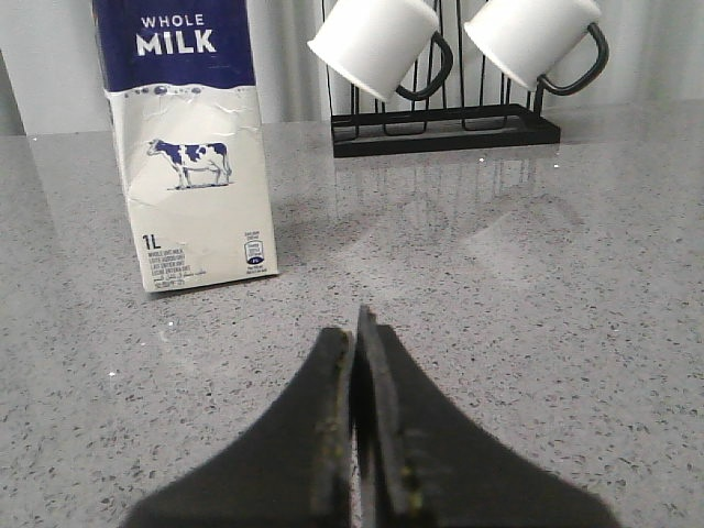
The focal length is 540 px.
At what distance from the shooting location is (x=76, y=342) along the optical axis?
27.2cm

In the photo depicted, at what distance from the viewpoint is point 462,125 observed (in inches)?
23.50

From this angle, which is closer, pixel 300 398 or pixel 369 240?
pixel 300 398

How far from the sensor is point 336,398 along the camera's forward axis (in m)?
0.08

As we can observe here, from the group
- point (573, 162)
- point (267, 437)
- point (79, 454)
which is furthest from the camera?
point (573, 162)

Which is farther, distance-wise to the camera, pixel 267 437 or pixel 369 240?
pixel 369 240

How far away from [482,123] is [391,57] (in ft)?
0.59

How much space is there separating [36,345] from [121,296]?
0.167 feet

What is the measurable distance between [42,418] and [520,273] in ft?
0.81

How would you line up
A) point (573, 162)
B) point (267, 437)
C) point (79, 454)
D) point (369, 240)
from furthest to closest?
point (573, 162)
point (369, 240)
point (79, 454)
point (267, 437)

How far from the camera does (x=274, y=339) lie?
0.27m

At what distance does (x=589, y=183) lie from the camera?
1.436 ft

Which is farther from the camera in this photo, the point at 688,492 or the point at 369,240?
the point at 369,240

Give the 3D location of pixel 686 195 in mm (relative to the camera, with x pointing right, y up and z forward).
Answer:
(247, 35, 405)

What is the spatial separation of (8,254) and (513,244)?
0.34 m

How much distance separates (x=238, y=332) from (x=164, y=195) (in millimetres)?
81

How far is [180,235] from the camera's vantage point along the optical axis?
29.3 centimetres

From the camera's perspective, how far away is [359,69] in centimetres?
46.8

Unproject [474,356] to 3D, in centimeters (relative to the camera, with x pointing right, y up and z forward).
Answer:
(5.5, -5.2, 24.5)

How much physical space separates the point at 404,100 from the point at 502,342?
1.447ft

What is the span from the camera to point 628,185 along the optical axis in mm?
430

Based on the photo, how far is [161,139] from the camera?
0.889ft

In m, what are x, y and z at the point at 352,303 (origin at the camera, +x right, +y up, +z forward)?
(0.000, -0.033, 0.292)
